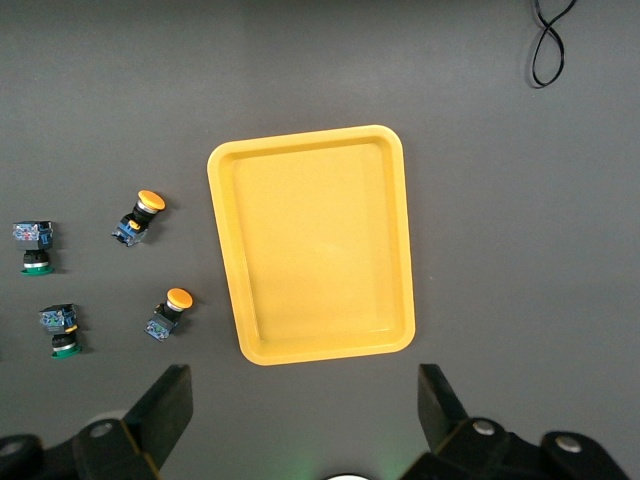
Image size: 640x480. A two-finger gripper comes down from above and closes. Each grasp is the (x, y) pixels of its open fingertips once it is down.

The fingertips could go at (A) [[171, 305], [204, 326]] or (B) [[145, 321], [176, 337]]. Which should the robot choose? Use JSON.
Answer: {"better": "B", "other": "finger_hits_object"}

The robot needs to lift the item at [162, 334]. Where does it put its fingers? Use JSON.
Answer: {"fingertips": [[154, 299], [187, 320]]}

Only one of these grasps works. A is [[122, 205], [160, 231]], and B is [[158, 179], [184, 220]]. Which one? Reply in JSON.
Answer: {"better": "A", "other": "misses"}

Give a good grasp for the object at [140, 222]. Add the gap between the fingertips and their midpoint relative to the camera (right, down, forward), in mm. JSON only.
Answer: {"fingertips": [[129, 206], [156, 229]], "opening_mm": 51, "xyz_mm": [-263, -35, 564]}

